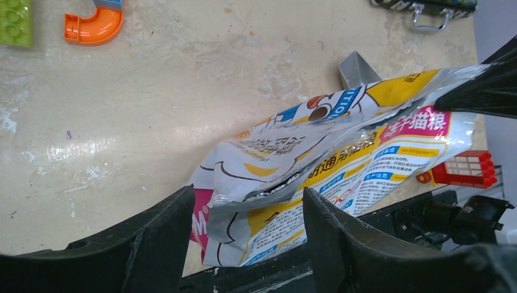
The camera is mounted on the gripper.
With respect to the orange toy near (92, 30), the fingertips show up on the right side of the frame.
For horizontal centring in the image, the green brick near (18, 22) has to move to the right.
